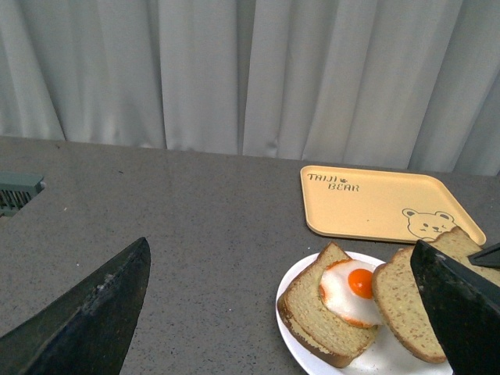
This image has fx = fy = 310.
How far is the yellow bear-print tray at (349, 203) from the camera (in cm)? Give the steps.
Real size ≈ 31.6 cm
Edges: (304, 199), (467, 212)
Size in the image = √((467 - 304)² + (212 - 199)²) = 164 px
Depth = focal length × real size / size in the image = 310 × 31.6 / 164 = 59.7 cm
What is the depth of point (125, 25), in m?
0.605
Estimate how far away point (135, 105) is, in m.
0.706
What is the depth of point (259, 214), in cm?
57.0
